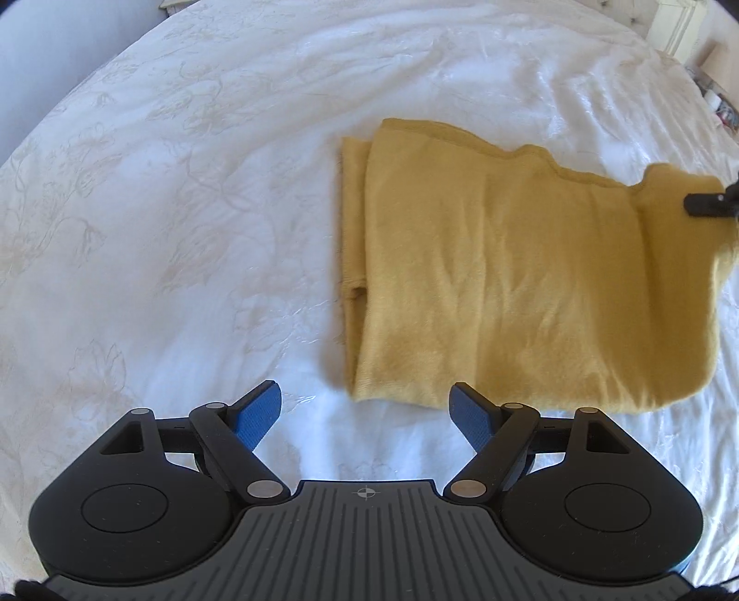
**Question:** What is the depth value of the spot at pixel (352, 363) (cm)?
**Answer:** Somewhere near 20.9 cm.

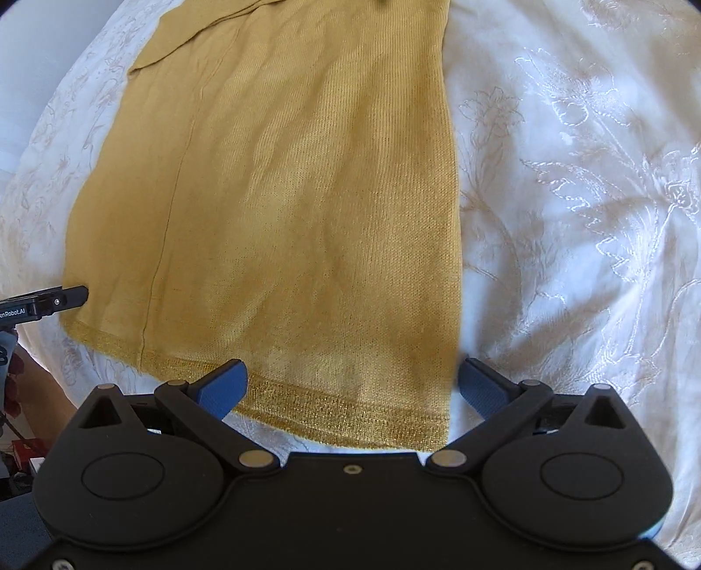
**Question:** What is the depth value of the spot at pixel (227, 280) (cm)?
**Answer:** Somewhere near 16.5 cm.

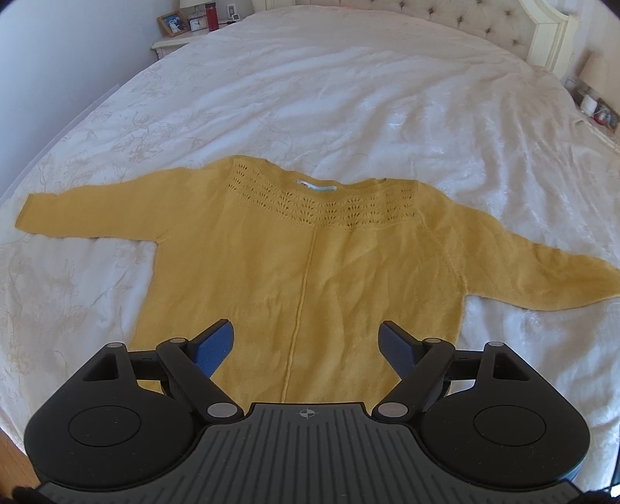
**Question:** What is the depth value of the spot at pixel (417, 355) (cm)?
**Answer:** Somewhere near 10.2 cm.

